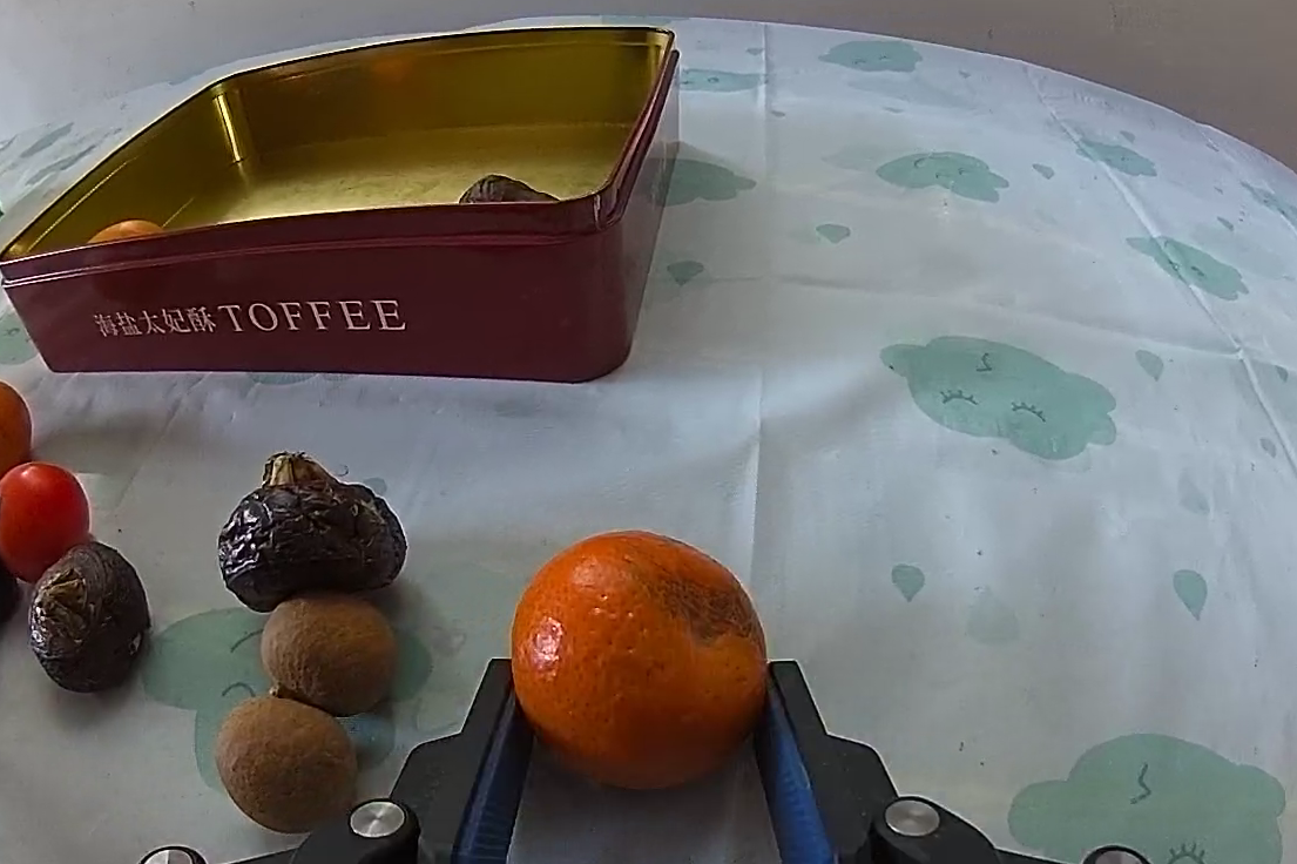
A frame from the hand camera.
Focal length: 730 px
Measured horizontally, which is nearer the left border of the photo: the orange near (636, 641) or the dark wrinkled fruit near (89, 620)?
the dark wrinkled fruit
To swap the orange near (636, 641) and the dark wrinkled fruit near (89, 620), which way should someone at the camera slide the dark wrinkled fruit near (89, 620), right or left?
right
